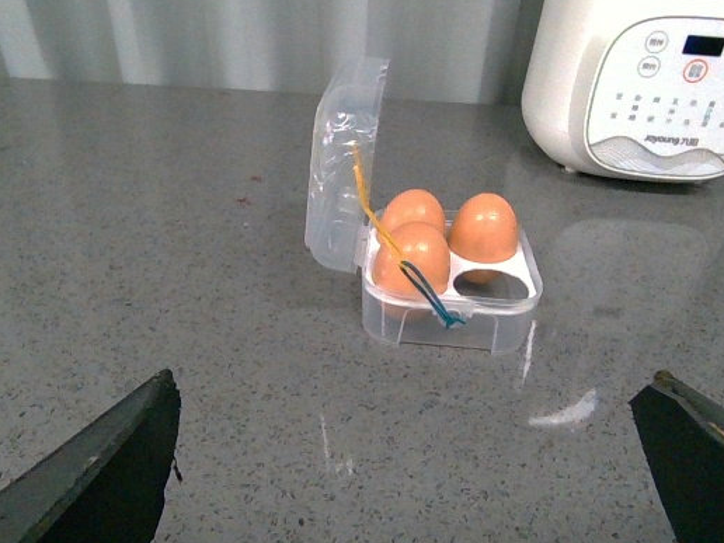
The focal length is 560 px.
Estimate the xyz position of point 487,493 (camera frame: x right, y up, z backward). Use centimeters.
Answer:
(5.3, -9.4, -23.7)

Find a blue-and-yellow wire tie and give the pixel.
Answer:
(432,295)

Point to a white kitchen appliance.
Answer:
(665, 55)

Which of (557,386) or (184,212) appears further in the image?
(184,212)

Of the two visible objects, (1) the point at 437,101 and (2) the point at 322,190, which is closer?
(2) the point at 322,190

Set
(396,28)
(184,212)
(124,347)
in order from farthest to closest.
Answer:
(396,28)
(184,212)
(124,347)

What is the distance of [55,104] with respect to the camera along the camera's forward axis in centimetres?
66.0

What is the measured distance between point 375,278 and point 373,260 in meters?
0.01

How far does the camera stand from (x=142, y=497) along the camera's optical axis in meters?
0.09

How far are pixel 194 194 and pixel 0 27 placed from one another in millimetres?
481

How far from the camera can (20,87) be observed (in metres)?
0.71

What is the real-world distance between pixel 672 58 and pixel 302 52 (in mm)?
444

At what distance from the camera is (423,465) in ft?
0.81

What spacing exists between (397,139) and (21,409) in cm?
45.4

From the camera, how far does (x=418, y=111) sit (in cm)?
71.2

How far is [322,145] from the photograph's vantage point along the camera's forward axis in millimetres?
262

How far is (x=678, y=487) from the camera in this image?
90 millimetres

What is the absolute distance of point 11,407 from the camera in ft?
0.86

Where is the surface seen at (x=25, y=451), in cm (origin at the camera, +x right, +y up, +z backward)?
(-14.7, -7.9, -24.2)
